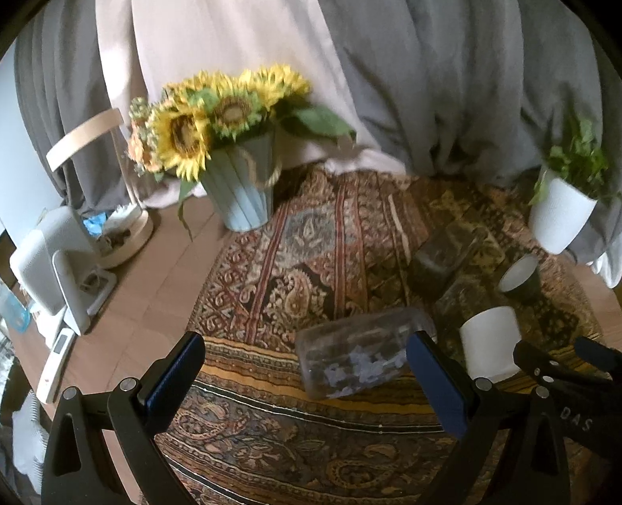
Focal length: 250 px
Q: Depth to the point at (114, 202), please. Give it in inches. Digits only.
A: 22.2
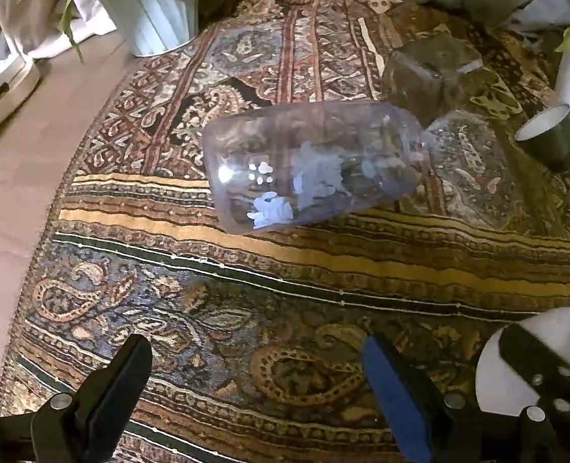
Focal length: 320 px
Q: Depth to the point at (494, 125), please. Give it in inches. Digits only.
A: 10.2
